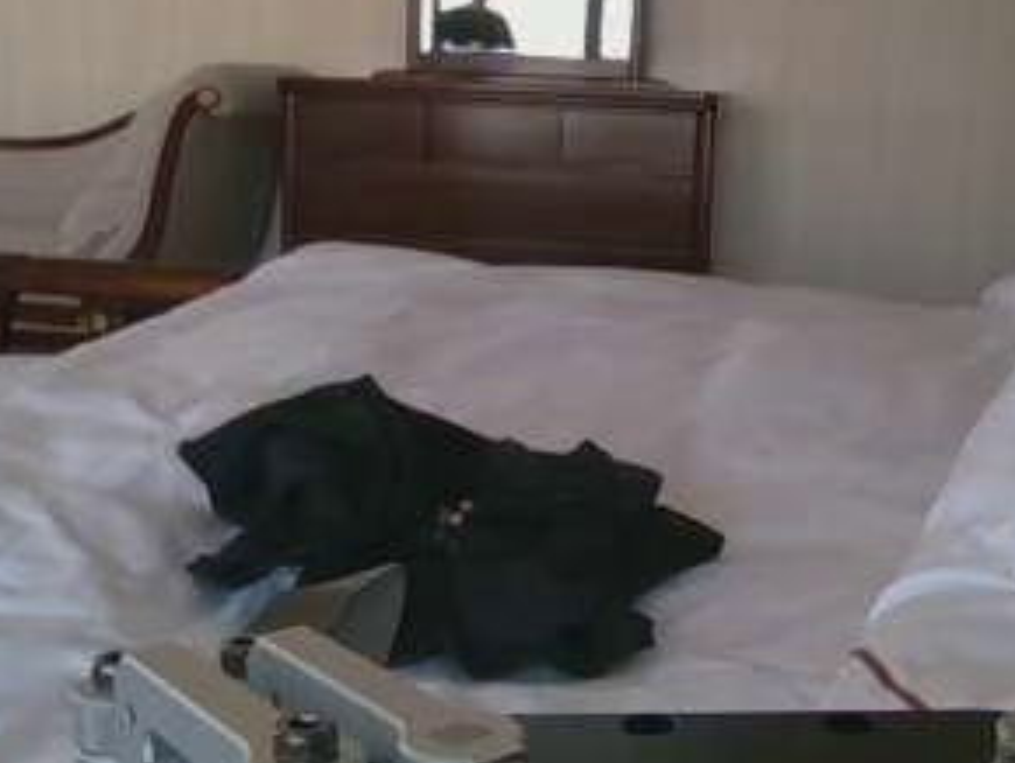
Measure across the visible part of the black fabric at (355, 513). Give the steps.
True size: about 28.0 cm
Endpoints: (189, 466), (637, 594)
Size in pixels = sqrt((637 - 189)^2 + (594 - 466)^2) = 466 px
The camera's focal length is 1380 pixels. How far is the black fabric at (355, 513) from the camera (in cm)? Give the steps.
Depth = focal length * true size / size in pixels = 1380 * 28.0 / 466 = 82.9 cm
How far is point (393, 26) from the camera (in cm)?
399.9
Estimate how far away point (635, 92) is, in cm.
351.2
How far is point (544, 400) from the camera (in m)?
1.24
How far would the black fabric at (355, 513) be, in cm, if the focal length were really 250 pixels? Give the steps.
Depth = focal length * true size / size in pixels = 250 * 28.0 / 466 = 15.0 cm
